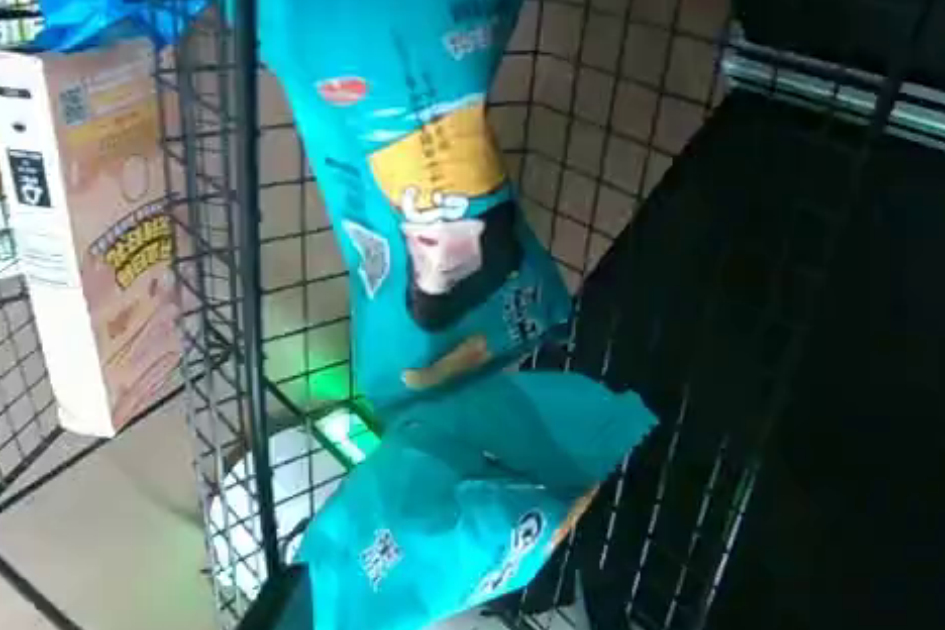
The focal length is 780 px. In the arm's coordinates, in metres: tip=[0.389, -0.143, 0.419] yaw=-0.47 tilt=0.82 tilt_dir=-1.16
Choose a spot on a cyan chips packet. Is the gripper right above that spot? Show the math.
Cyan chips packet: pixel (459, 503)
Going straight down, the gripper lands at: (98, 221)
Gap right in the picture ≈ 0.011 m
Gap up in the picture ≈ 0.011 m (measured in the arm's xy plane; from this camera angle, the point appears below the landing spot)
Picture right, in the arm's axes = (cos(yaw), sin(yaw)) = (cos(-0.47), sin(-0.47)) = (0.892, -0.453)
Picture up, in the arm's axes = (-sin(yaw), cos(yaw)) = (0.453, 0.892)
Move = gap right · picture right + gap up · picture up = 0.011 · (0.892, -0.453) + 0.011 · (0.453, 0.892) = (0.015, 0.005) m
New position = tip + move = (0.389, -0.143) + (0.015, 0.005) = (0.404, -0.138) m
Length of the move = √(0.015² + 0.005²) = 0.016 m
Lined up (within 0.02 m)? 0.016 < 0.02, so yes
